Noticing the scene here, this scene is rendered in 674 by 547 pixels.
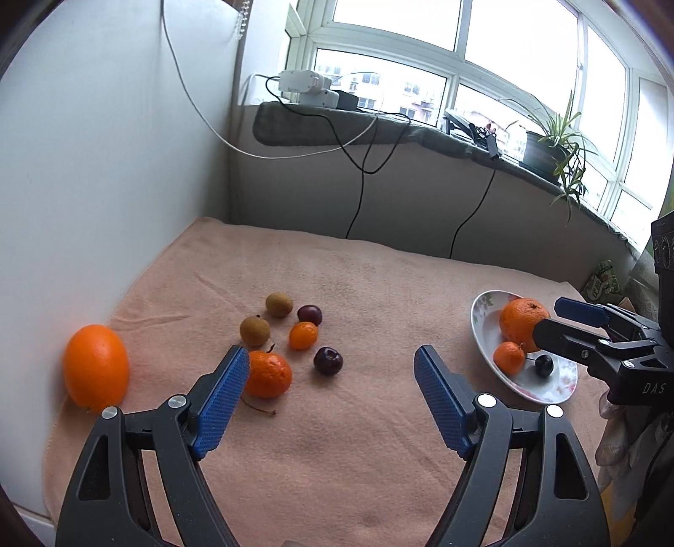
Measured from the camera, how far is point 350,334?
25.4 cm

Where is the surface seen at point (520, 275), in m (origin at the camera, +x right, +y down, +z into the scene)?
(0.369, -0.008, 0.412)

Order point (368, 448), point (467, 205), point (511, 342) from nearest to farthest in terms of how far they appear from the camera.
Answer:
1. point (368, 448)
2. point (511, 342)
3. point (467, 205)

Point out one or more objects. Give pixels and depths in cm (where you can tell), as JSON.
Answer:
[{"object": "white wall panel", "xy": [105, 168]}, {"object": "mandarin", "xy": [270, 375], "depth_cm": 17.1}, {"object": "potted plant", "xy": [556, 143]}, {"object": "big orange", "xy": [96, 367]}, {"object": "peach towel", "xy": [337, 421], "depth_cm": 17.8}, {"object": "snack bag", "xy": [603, 282]}]

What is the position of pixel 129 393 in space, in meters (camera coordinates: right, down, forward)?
(-0.171, 0.096, 0.153)

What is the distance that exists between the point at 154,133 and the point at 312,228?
1.203 feet

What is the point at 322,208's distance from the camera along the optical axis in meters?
0.504

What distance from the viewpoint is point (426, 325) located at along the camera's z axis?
27.5 centimetres

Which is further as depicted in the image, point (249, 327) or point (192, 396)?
point (249, 327)

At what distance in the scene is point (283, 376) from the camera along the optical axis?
0.578 ft

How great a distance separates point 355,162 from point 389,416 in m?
0.421

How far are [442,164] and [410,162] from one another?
0.227ft

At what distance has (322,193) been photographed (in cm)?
48.6

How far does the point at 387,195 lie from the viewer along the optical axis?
1.575ft

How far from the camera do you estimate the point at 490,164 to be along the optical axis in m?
0.428

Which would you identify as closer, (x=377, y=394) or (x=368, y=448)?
(x=368, y=448)

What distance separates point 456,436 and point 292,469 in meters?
0.132

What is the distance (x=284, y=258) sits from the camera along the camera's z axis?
33.4 centimetres
